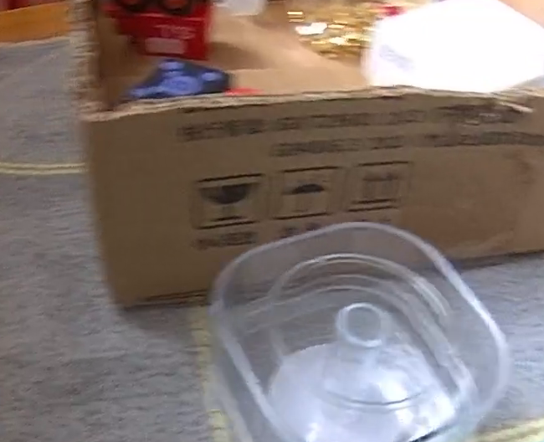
Query: Which of the point at (339, 0) and the point at (329, 164) is the camera farther from?
Result: the point at (339, 0)
Query: Say the depth of the point at (170, 321).
Result: 206 mm
Query: Could you figure out which of the point at (404, 274) and the point at (32, 251) is farther away?
Result: the point at (32, 251)
Query: In this picture, how far from the camera is the point at (193, 317)?
Result: 208 mm
Query: What distance is there between the point at (170, 321) and the point at (32, 251)?
Result: 61 mm
Query: Work out how far the point at (187, 213) is from the camera's viewpoint.
Result: 185 mm
Query: Estimate how far the point at (187, 213) lies from the point at (339, 0) in the physical scene.
Result: 201 mm
